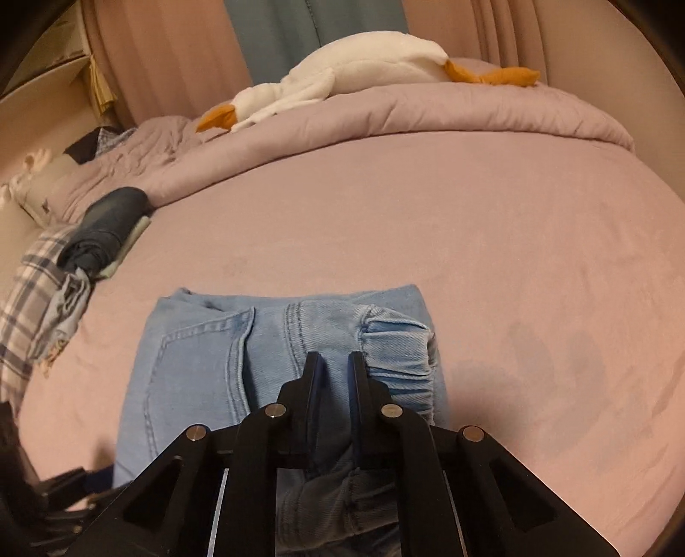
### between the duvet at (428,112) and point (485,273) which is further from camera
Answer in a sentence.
The duvet at (428,112) is deeper.

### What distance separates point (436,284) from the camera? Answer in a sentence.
The camera is 17 centimetres from point (436,284).

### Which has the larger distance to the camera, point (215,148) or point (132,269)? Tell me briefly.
Point (215,148), by depth.

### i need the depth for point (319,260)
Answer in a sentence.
The camera is 24 centimetres from point (319,260).

